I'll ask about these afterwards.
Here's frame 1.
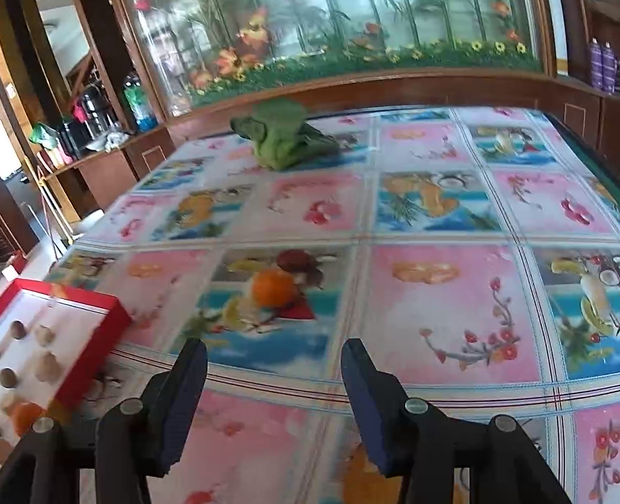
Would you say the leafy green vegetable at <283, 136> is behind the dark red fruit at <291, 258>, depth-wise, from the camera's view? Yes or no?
yes
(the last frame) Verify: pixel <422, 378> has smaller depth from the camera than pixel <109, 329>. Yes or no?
yes
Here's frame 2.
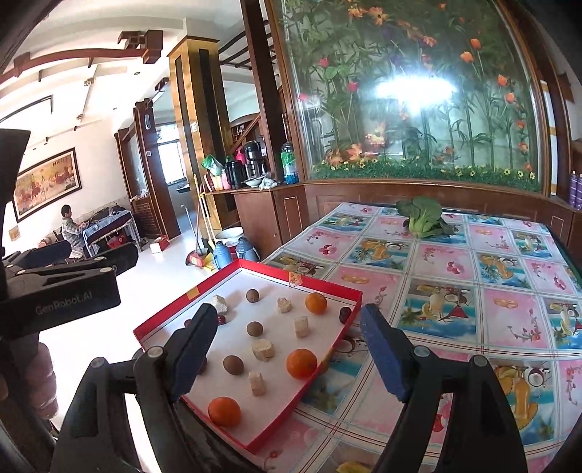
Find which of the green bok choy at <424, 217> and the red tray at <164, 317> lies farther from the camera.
green bok choy
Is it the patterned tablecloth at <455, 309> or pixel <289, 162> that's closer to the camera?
patterned tablecloth at <455, 309>
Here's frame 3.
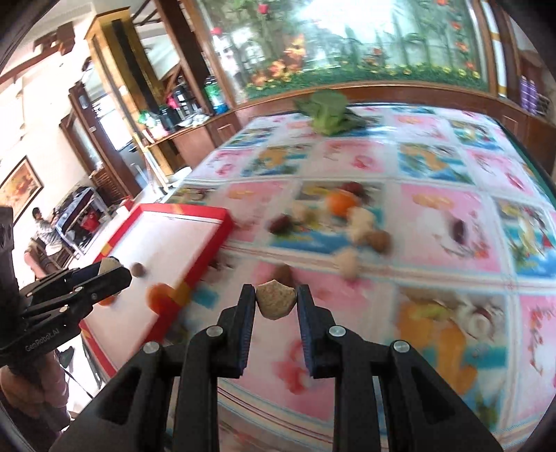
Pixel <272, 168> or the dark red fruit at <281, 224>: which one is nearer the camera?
dark red fruit at <281, 224>
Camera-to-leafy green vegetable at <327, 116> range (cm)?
38.4
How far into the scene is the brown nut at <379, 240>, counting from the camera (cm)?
18.0
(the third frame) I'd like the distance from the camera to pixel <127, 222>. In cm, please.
36.4
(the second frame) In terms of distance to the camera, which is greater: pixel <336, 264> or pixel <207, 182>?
pixel <207, 182>
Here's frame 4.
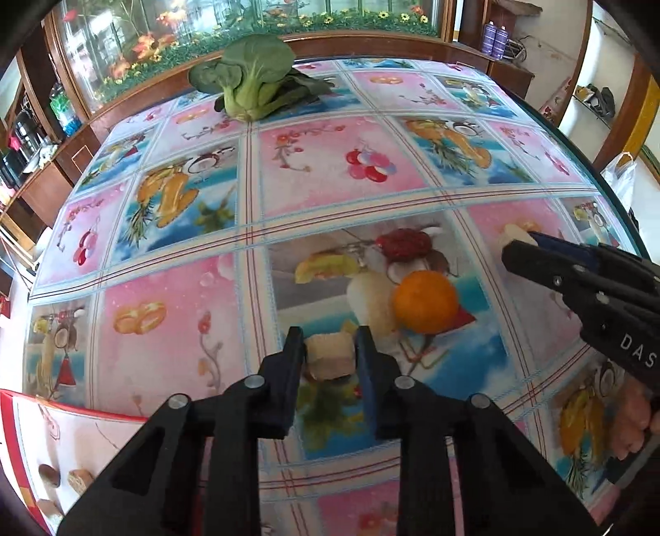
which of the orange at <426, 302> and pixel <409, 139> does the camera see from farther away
pixel <409, 139>
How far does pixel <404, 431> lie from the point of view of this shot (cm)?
6.2
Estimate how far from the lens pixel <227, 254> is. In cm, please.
15.4
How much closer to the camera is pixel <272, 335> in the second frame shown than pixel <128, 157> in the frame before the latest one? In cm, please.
288.6
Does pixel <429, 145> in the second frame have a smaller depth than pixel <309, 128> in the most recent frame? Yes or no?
no
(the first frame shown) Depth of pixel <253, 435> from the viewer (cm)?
16.1
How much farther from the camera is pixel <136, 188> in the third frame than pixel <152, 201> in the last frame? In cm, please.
288.9
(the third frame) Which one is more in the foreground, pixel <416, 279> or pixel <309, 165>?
pixel <416, 279>
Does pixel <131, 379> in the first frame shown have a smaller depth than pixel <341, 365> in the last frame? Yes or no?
no
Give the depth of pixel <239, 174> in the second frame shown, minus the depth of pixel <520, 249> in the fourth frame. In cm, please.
165.1
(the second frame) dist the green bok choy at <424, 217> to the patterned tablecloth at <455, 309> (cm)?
26.8
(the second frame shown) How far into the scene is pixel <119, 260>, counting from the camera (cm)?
11.6
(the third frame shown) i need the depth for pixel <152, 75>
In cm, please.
144.2
